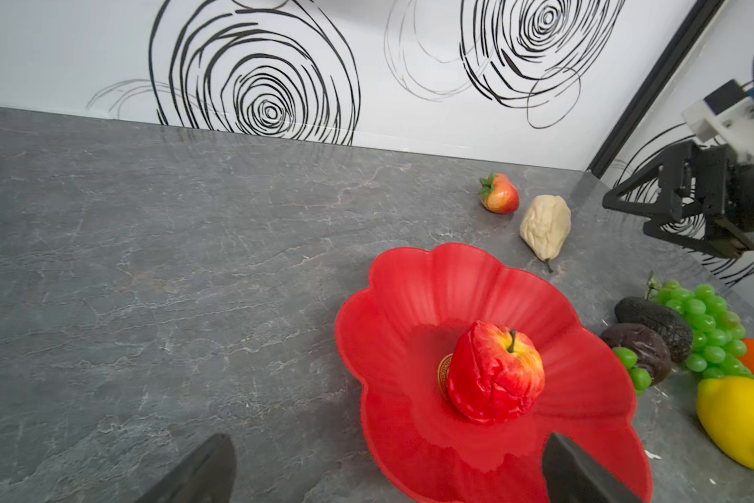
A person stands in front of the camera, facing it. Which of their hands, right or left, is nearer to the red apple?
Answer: left
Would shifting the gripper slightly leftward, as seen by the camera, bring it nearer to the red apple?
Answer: no
